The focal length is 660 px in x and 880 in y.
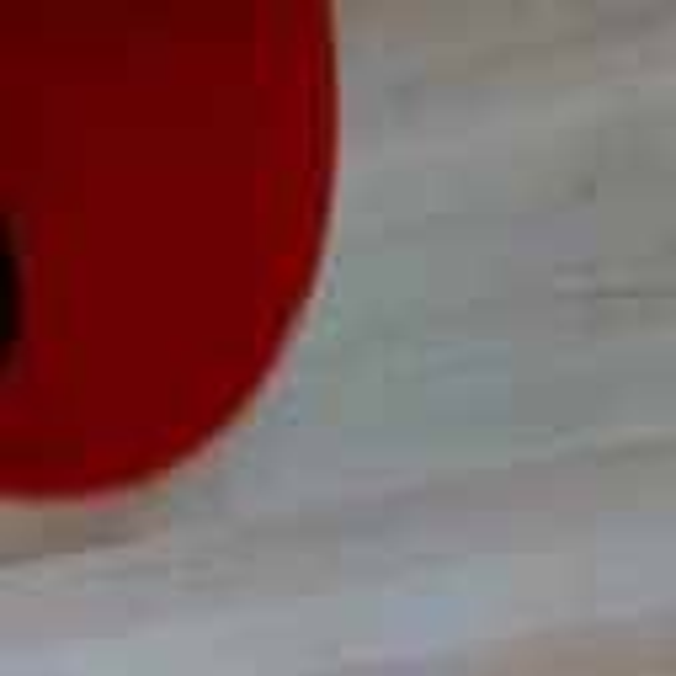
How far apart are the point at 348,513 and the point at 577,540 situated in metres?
0.078

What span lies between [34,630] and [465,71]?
0.196 meters

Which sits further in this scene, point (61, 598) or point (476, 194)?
point (61, 598)

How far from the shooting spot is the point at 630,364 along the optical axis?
18.8 cm

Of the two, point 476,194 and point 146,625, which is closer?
point 476,194

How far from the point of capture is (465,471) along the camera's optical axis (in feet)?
0.672

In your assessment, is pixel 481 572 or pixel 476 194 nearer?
pixel 476 194

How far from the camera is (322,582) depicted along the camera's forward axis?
0.225 metres

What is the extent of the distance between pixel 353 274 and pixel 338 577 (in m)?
0.091

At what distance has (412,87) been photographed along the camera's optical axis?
0.149 metres

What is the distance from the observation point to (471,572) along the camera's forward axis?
22.7 cm

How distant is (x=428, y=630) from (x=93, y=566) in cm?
11.7

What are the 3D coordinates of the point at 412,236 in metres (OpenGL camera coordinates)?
(0.019, 0.019, -0.167)

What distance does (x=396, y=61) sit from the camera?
0.481 feet

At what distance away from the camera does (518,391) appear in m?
0.191

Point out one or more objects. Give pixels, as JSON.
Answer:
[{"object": "red cup", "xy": [135, 242]}]

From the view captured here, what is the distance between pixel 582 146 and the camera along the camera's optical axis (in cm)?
15.8

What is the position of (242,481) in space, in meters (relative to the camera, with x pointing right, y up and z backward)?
(-0.029, -0.033, -0.202)
